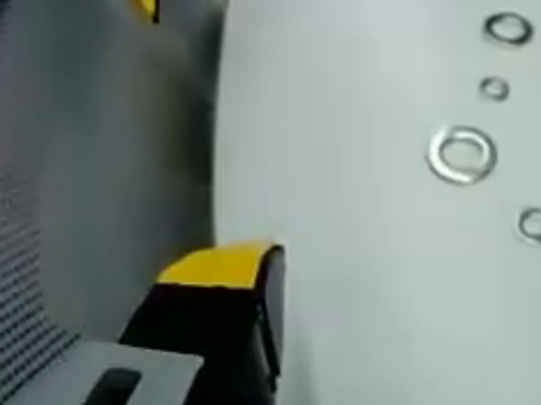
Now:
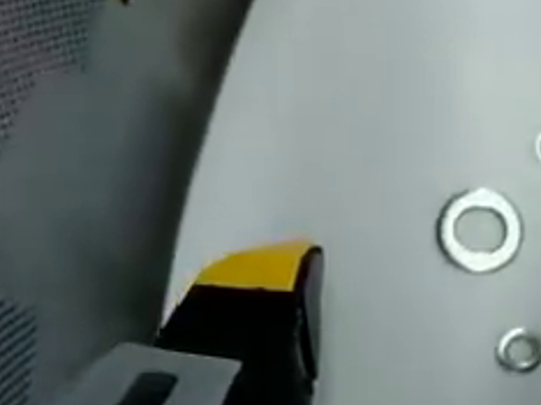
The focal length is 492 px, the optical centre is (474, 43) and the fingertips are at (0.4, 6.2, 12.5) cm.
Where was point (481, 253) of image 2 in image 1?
[467, 167]
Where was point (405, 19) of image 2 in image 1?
[347, 37]
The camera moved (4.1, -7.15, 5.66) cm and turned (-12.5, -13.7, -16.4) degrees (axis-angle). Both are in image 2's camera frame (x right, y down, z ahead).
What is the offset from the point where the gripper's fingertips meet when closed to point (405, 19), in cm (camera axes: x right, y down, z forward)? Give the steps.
Same point in image 1: (347, 37)
Lens distortion: small
Without the rotation = (347, 37) rotated by (12.5, 13.7, 16.4) degrees = (486, -89)
Shift in y = -89 - 19 = -108 px
Pixels from centre = -89 - 43 = -132 px
Depth = (focal length * move down - pixels from centre * move ahead) / shift = (492 * (-7.15) - (-132) * 5.66) / (-108) = (-3517.8 - (-747.12)) / (-108) = -2770.68 / (-108) = 25.7 cm
Right of the camera = (x - centre x) * depth / focal length = (405 - 474) * 25.7 / 492 = -3.6 cm
Down from the camera = (y - centre y) * depth / focal length = (19 - 43) * 25.7 / 492 = -1.3 cm
Offset = (right, down, depth) - fingertips = (-3.6, -1.3, 25.7) - (0.4, 6.2, 12.5) = (-4.0, -7.5, 13.2) cm
Would closing now pinch that exact spot? no
